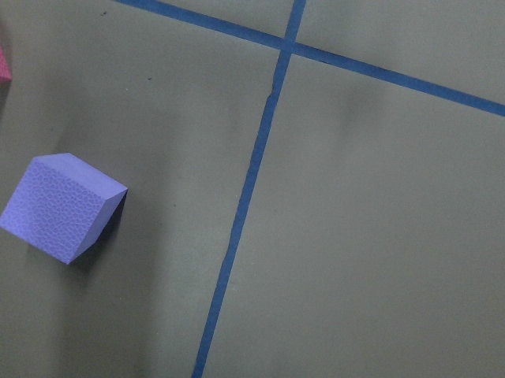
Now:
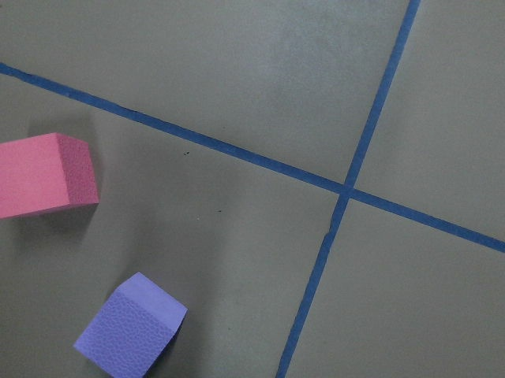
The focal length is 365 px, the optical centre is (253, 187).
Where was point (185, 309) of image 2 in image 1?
[125, 187]
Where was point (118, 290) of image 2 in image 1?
[37, 160]
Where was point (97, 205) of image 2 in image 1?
[10, 81]
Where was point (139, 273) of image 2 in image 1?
[68, 154]
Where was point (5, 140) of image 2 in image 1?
out of view
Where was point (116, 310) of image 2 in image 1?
[37, 181]
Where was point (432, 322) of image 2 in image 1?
[384, 181]
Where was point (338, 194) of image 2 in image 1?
[278, 50]
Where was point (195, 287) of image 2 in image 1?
[133, 165]
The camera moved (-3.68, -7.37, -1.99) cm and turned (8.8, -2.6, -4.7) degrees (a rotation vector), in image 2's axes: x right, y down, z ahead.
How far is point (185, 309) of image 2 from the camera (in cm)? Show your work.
Same point in image 1: (125, 187)
Lens distortion: small
Corrected for the turn = (125, 187) rotated by (-8.8, 2.6, 4.7) degrees = (140, 233)
Disparity in y = 233 − 309 = -76 px
Pixels from centre = 233 − 187 = 46 px
Depth = (focal length × move down − pixels from centre × move ahead) / disparity = (365 × (-7.37) − 46 × (-1.99)) / (-76) = (-2690.05 − (-91.54)) / (-76) = -2598.51 / (-76) = 34.2 cm
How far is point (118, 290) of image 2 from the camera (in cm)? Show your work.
Same point in image 1: (37, 160)
Lens distortion: small
Corrected for the turn = (37, 160) rotated by (-8.8, 2.6, 4.7) degrees = (60, 200)
Disparity in y = 200 − 290 = -90 px
Pixels from centre = 200 − 187 = 13 px
Depth = (focal length × move down − pixels from centre × move ahead) / disparity = (365 × (-7.37) − 13 × (-1.99)) / (-90) = (-2690.05 − (-25.87)) / (-90) = -2664.18 / (-90) = 29.6 cm
